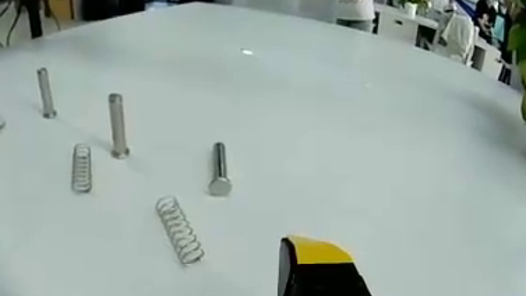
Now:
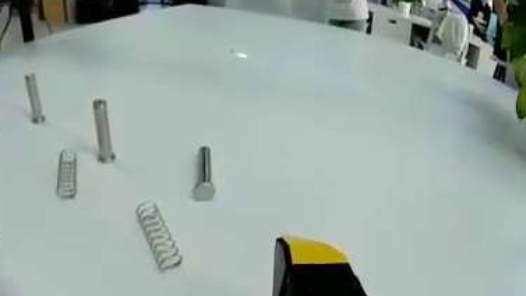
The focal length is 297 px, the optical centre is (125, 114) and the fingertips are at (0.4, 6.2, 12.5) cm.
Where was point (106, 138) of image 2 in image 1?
[121, 133]
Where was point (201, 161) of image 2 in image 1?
[216, 157]
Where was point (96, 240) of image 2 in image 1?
[113, 236]
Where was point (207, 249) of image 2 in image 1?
[224, 245]
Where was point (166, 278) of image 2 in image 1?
[185, 274]
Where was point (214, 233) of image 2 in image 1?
[230, 229]
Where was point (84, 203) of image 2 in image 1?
[99, 198]
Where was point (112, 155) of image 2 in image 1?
[126, 150]
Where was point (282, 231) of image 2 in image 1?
[289, 232]
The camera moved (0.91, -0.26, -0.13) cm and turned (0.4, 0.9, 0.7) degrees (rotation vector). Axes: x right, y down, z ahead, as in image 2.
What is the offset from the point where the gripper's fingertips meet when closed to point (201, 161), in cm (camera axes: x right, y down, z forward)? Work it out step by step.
In image 1: (216, 157)
Lens distortion: small
With the camera's turn undone = (216, 157) rotated by (-0.4, -0.9, -0.7) degrees = (212, 158)
Shift in x = 212 - 201 = 11 px
Pixels from centre = 212 - 125 = 87 px
Depth = (focal length · move right - pixels from centre · move ahead) / shift = (297 · 0.91 - 87 · (-0.13)) / 11 = (270.27 - (-11.31)) / 11 = 281.58 / 11 = 25.6 cm
Right of the camera ≈ 6.8 cm
Down from the camera ≈ 4.2 cm
Offset = (right, down, depth) - fingertips = (6.8, 4.2, 25.6) - (0.4, 6.2, 12.5) = (6.4, -2.0, 13.1) cm
Between the fingers? no
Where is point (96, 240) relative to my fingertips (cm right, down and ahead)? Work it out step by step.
In image 1: (113, 236)
Lens distortion: too large to triangulate
Estimated depth ≈ 19.0 cm
Right of the camera ≈ -1.9 cm
Down from the camera ≈ 8.7 cm
Offset = (right, down, depth) - fingertips = (-1.9, 8.7, 19.0) - (0.4, 6.2, 12.5) = (-2.3, 2.5, 6.5) cm
Between the fingers? no
